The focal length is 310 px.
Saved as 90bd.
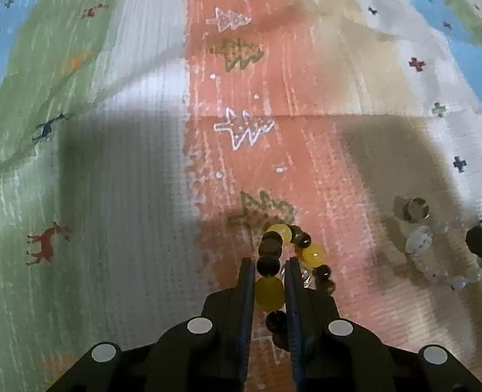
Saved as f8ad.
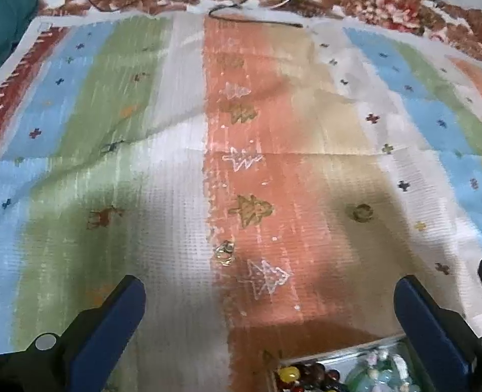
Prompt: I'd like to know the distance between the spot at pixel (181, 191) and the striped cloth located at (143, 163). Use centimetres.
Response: approximately 5.4cm

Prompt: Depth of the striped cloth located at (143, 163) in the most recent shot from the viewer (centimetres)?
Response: approximately 31.2cm

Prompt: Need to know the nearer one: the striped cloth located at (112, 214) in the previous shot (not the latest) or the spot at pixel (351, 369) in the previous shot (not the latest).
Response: the spot at pixel (351, 369) in the previous shot (not the latest)

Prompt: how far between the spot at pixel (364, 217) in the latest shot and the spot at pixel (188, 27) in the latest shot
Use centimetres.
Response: approximately 45.2cm

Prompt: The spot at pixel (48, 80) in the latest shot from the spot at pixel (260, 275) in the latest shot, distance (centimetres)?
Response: approximately 43.1cm

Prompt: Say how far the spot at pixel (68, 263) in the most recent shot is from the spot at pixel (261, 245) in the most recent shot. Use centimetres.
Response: approximately 17.7cm

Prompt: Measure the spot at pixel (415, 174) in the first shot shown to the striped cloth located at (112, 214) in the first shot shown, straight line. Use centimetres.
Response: approximately 22.3cm

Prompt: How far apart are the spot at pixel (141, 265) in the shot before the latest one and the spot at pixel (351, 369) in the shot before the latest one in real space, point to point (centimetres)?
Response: approximately 13.9cm

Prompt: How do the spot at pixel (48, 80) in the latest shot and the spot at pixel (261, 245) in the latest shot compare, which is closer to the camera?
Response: the spot at pixel (261, 245) in the latest shot

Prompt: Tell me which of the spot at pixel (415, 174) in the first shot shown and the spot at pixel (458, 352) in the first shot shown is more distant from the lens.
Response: the spot at pixel (415, 174) in the first shot shown

